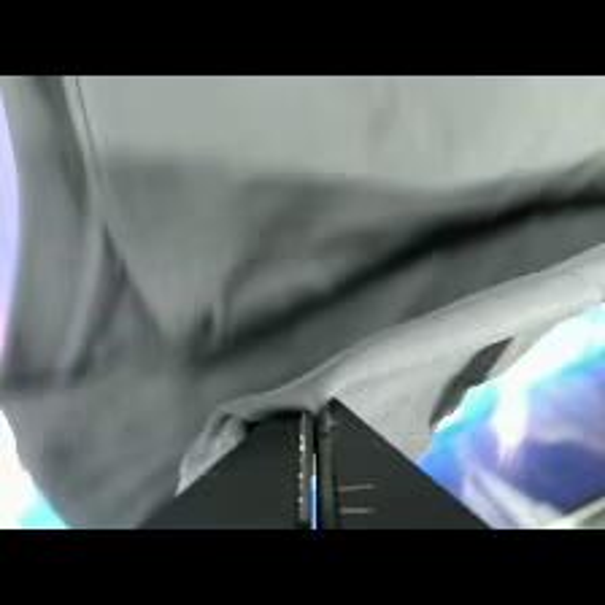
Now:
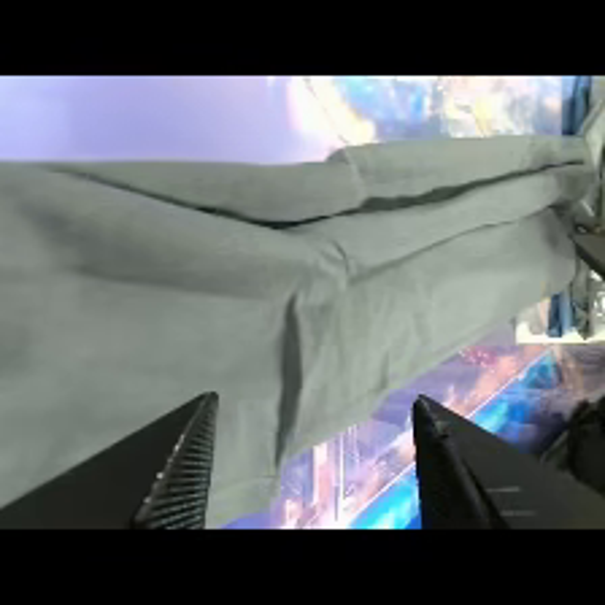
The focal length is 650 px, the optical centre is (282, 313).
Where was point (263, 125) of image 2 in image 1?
out of view
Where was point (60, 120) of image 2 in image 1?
out of view
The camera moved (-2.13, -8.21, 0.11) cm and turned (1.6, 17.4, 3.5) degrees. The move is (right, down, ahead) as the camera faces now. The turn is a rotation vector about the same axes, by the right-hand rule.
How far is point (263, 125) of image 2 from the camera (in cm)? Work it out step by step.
In image 1: out of view, so can't triangulate
Estimated depth ~ 36.5 cm
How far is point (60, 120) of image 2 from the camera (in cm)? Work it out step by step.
In image 1: out of view, so can't triangulate
Estimated depth ~ 26.6 cm
